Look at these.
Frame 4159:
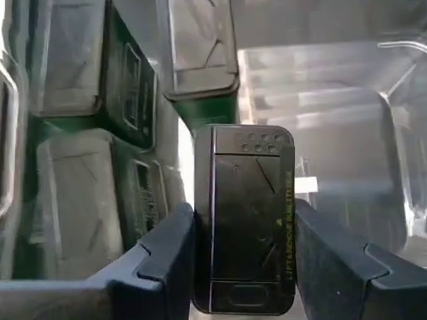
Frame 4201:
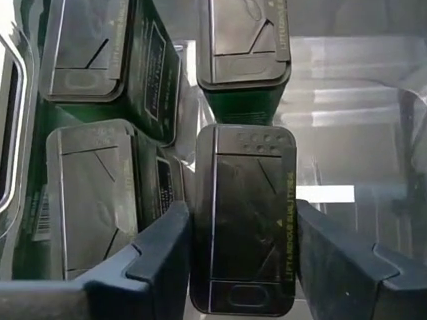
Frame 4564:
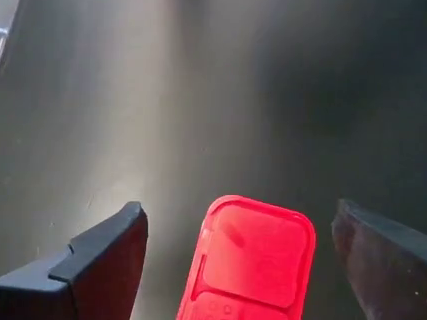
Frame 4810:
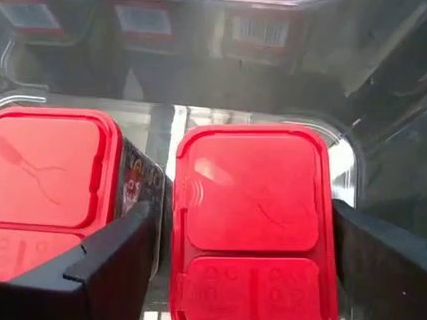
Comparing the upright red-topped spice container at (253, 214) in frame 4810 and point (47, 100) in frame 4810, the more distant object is point (47, 100) in frame 4810.
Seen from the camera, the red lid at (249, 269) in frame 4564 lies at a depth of 0.130 m.
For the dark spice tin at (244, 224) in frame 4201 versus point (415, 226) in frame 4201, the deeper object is point (415, 226) in frame 4201.
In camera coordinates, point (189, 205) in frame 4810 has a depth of 0.098 m.
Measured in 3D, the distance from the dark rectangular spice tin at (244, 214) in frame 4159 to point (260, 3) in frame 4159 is 0.180 m.
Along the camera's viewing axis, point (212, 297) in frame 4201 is 0.091 m out.
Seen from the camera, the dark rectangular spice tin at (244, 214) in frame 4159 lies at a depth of 0.094 m.
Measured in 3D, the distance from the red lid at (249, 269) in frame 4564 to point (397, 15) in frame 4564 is 0.249 m.
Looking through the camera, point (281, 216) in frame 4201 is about 0.094 m away.
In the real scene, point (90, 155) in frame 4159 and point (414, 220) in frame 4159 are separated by 0.182 m, point to point.
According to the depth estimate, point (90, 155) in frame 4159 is 0.123 m from the camera.
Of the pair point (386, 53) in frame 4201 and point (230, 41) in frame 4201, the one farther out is point (386, 53) in frame 4201.
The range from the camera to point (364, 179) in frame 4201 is 0.176 m.
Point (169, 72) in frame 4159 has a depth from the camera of 0.124 m.
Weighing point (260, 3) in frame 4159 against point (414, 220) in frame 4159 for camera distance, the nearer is point (414, 220) in frame 4159.
